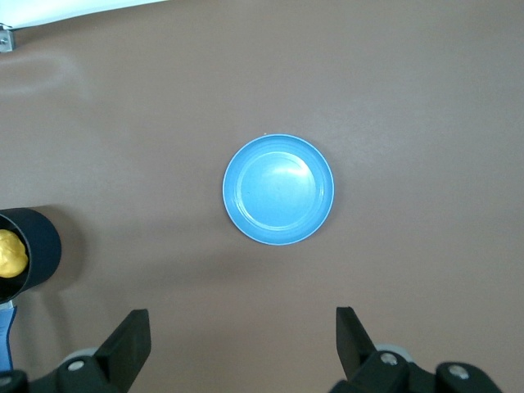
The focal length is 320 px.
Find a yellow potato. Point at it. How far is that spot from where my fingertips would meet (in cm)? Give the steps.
Where the fingertips would meet: at (243, 313), depth ≈ 16.4 cm
Yellow potato: at (13, 258), depth ≈ 58.7 cm
Forward = object depth - fingertip depth = 58.7 - 16.4 = 42.3 cm
Right of the fingertips ≈ -45.8 cm
Down from the fingertips ≈ 5.3 cm
Straight-line distance = √(forward² + right² + down²) = √(42.3² + (-45.8)² + 5.3²) = 62.6 cm
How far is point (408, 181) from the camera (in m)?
0.564
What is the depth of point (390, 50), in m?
0.552
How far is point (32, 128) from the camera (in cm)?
61.2
